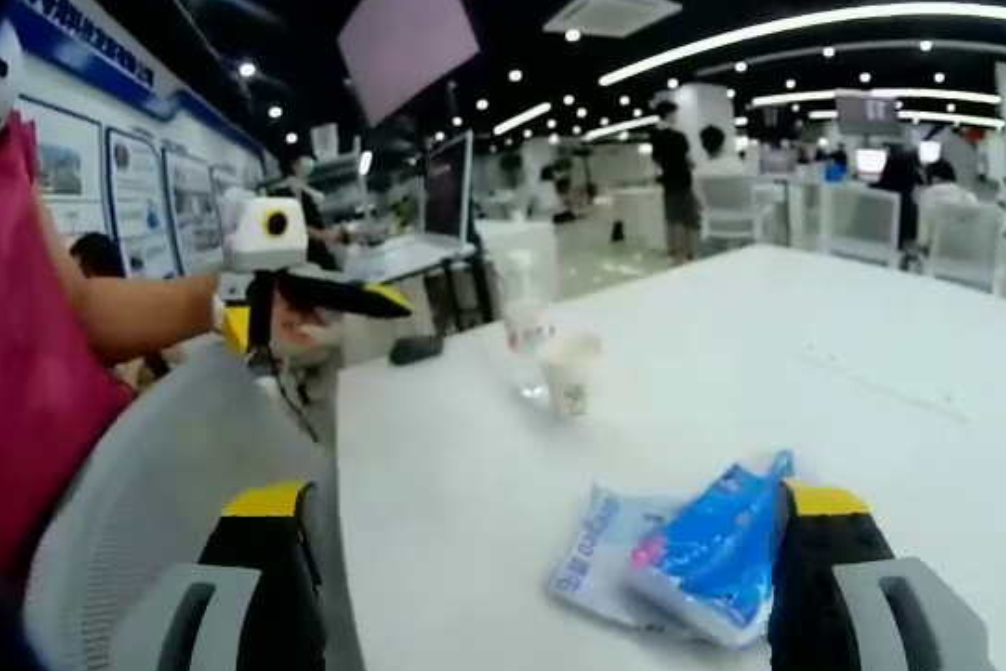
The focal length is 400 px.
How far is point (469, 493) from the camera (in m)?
0.332
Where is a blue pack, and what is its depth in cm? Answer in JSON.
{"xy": [701, 565], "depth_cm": 17.9}
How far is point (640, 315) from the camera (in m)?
0.698
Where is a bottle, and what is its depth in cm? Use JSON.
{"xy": [523, 313], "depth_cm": 45.1}
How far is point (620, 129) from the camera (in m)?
5.546
